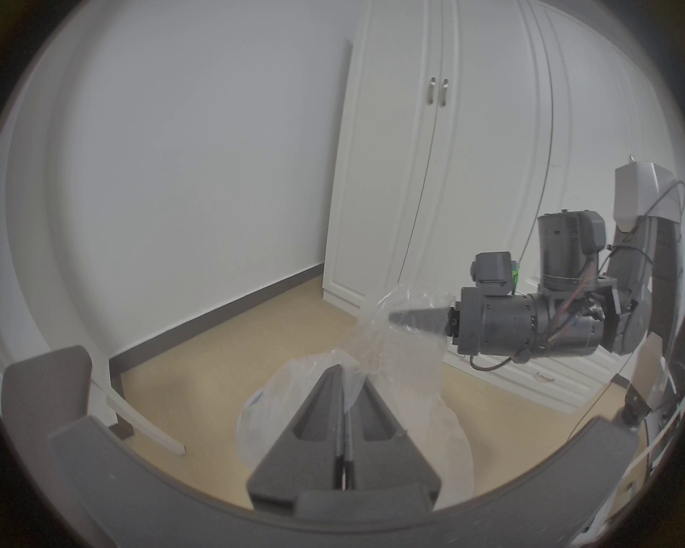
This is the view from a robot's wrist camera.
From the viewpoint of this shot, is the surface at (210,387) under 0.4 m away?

nope

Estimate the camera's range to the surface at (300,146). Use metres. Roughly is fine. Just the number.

0.78

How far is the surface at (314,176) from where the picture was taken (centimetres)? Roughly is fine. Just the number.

94

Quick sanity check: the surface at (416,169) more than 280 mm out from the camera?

yep

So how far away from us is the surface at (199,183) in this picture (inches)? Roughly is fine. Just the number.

20

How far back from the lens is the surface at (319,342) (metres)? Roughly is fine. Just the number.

0.80

